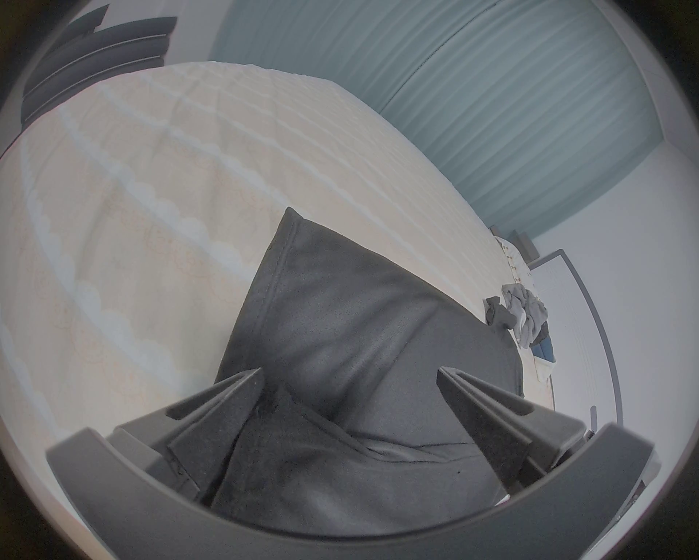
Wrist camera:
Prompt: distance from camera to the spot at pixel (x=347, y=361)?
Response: Looks like 12.2 centimetres.

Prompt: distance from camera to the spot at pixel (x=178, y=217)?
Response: Looks like 10.0 centimetres.

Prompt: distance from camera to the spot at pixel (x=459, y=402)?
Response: Looks like 6.7 centimetres.

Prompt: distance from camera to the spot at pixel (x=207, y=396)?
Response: Looks like 5.6 centimetres.

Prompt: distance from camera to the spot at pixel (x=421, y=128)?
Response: Looks like 105.6 centimetres.

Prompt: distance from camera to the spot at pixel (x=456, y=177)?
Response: Looks like 123.3 centimetres.

